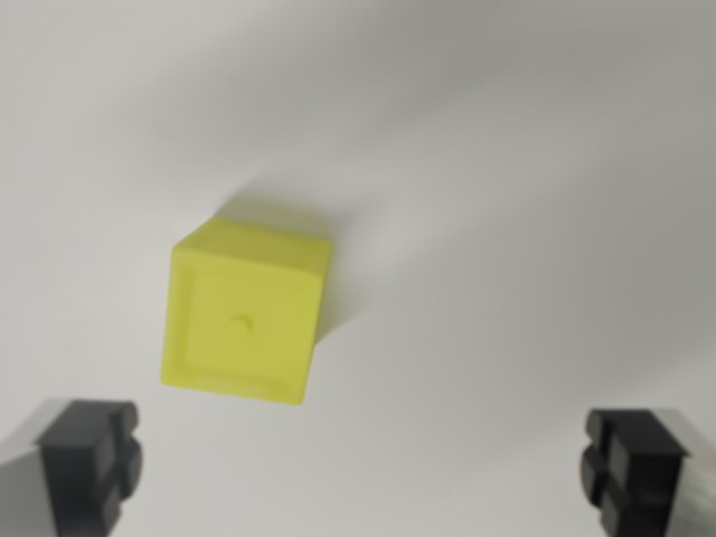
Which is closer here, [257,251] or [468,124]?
[257,251]

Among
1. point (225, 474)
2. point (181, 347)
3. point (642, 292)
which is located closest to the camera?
point (181, 347)

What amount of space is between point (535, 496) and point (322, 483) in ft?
0.357

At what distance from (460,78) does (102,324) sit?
0.195 m

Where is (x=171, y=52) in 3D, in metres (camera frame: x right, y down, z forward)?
(-0.079, -0.089, 0.232)

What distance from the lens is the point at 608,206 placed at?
0.249 metres

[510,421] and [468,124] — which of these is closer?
[468,124]

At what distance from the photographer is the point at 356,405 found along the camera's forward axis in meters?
0.277

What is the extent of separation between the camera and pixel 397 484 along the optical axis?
0.290 meters

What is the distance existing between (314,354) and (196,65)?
13.7cm

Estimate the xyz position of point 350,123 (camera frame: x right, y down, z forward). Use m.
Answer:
(-0.007, -0.062, 0.239)

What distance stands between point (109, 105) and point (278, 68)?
7.2cm

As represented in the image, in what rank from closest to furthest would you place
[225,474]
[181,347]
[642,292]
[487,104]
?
[181,347] → [487,104] → [642,292] → [225,474]

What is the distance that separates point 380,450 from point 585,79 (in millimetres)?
194

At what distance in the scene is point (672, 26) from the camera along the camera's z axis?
22.8 cm

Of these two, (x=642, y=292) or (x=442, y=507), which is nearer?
(x=642, y=292)

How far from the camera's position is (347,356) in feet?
0.885

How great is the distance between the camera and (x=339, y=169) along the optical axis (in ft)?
0.802

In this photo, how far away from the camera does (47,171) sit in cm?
24.5

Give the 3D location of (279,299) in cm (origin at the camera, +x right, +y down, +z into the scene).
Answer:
(-3.2, 1.1, 20.6)

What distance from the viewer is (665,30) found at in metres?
0.228

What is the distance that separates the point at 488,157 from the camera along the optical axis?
0.796 feet

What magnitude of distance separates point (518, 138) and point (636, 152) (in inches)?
1.99
